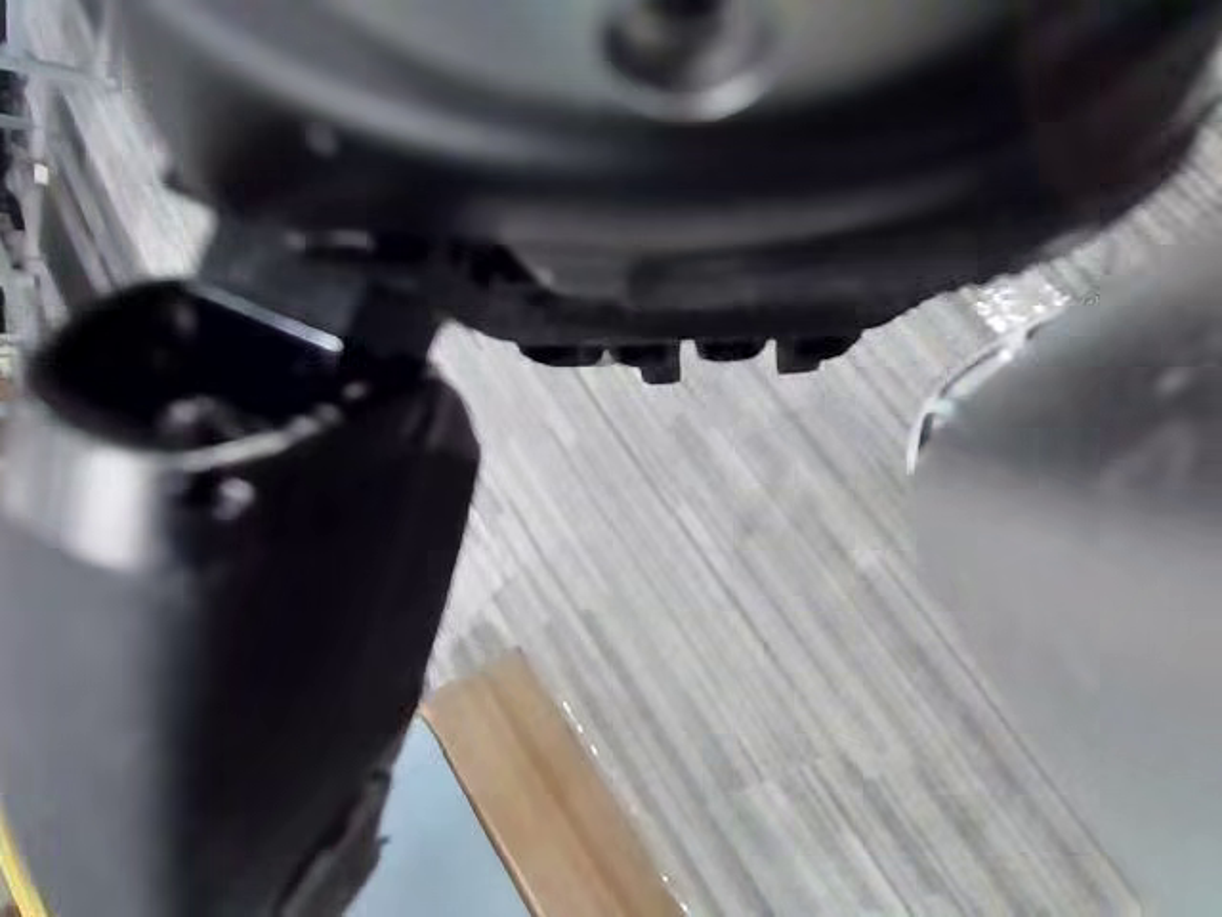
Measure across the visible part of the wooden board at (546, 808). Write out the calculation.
Real size ≈ 21.4 cm
Endpoints: (492, 840), (598, 779)
Size in the image = √((598 - 492)² + (840 - 779)²) = 122 px
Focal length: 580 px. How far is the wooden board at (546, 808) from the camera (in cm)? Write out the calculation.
Depth = focal length · real size / size in the image = 580 · 21.4 / 122 = 101.7 cm
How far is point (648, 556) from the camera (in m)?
0.929
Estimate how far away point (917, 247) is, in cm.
5.3
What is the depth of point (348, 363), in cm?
5.5
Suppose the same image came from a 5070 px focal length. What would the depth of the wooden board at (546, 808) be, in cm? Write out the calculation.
Depth = focal length · real size / size in the image = 5070 · 21.4 / 122 = 889.3 cm
